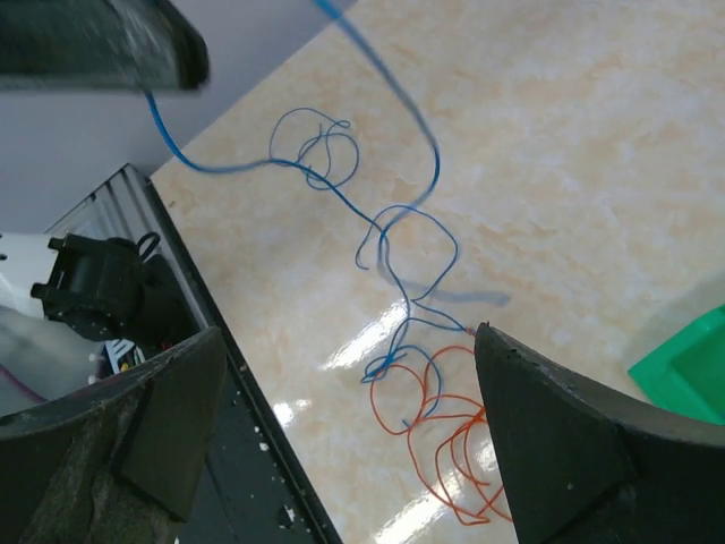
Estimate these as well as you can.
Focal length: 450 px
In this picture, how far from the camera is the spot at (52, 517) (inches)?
2.5in.
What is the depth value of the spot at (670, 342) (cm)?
28.4cm.
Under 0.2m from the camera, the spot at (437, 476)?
No.
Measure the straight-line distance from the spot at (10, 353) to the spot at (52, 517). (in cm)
68.6cm.
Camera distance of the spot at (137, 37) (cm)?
10.6cm.
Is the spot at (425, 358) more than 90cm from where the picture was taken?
No.
